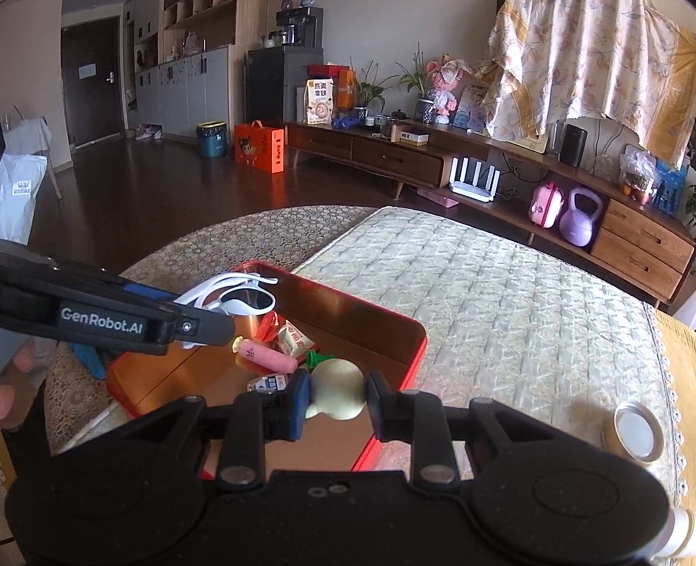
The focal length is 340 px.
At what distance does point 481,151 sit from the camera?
5.187 feet

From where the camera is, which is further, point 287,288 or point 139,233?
point 139,233

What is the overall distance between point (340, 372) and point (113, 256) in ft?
5.46

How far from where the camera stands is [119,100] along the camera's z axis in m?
3.56

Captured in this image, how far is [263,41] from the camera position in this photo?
84.77 inches

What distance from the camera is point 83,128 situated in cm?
334.4

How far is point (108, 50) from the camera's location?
3.05m

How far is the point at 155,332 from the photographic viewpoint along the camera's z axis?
4.50 inches

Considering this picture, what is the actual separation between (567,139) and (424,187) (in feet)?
2.71

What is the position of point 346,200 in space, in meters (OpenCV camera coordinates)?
(-0.008, -0.456, 1.843)

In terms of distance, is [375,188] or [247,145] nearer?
[375,188]

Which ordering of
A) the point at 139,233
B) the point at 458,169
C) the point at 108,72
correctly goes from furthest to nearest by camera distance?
the point at 108,72
the point at 458,169
the point at 139,233

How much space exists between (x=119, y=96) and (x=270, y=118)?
11.244 ft

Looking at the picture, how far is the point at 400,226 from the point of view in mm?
510

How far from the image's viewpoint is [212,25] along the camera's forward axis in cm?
234.3

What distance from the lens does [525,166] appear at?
158.9 cm

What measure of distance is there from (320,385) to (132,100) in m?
5.39

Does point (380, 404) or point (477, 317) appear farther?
point (477, 317)

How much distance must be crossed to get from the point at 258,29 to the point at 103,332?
301.9cm

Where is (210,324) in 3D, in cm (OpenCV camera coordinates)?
(-6.9, 2.0, 16.0)

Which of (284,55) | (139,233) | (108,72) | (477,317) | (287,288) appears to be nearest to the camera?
(287,288)

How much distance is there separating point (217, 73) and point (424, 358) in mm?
2982

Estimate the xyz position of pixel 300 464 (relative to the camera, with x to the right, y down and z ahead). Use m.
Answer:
(-0.034, 0.130, 0.217)
